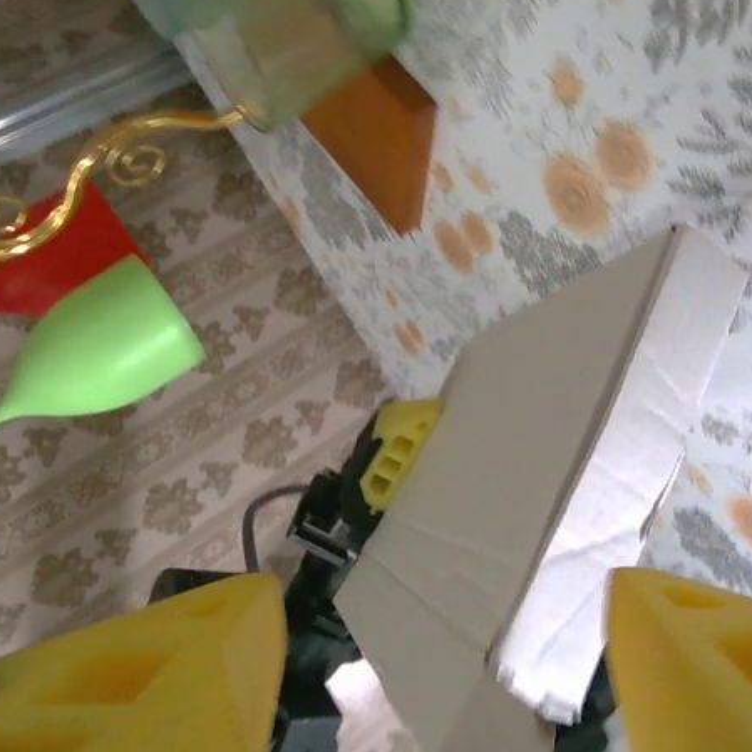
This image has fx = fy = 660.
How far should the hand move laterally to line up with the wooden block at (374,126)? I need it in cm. Maybe 3.7 cm to the left.
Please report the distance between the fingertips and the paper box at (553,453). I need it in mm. The gap is 99 mm.
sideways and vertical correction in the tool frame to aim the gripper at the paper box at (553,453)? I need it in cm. The gripper should go 3.3 cm to the right and 3.3 cm down.
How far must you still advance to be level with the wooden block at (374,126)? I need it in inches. I'd say 13.7 in.
